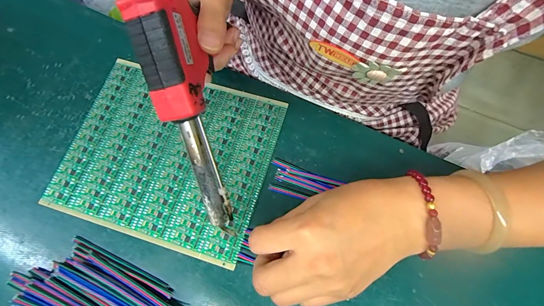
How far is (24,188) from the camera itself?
281 mm

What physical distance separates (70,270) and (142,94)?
0.175 metres

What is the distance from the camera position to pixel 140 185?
27.9cm

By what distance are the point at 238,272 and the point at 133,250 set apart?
9.5 centimetres

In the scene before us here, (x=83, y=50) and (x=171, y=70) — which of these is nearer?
(x=171, y=70)

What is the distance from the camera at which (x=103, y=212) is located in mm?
272

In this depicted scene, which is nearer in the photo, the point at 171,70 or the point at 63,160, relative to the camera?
the point at 171,70

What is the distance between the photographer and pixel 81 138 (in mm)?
295

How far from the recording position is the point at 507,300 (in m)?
0.242

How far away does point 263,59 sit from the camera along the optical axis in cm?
37.9

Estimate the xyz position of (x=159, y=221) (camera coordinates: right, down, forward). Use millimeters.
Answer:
(-102, 62, 268)

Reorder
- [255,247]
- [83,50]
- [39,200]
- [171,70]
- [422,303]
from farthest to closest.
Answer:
1. [83,50]
2. [39,200]
3. [422,303]
4. [255,247]
5. [171,70]

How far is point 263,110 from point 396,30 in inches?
5.73

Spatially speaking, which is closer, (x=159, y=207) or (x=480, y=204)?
(x=480, y=204)

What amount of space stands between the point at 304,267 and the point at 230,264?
9.0 centimetres

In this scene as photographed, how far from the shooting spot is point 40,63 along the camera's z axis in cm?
32.5

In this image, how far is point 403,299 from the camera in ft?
0.797

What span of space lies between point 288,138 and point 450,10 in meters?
0.163

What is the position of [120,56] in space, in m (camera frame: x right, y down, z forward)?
(-0.168, -0.107, 0.326)

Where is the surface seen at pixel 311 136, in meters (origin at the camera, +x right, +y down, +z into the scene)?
(0.039, -0.016, 0.291)

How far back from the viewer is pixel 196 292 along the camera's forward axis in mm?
249

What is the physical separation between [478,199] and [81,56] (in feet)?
1.315

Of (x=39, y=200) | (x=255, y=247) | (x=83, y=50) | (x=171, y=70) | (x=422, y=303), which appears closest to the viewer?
(x=171, y=70)
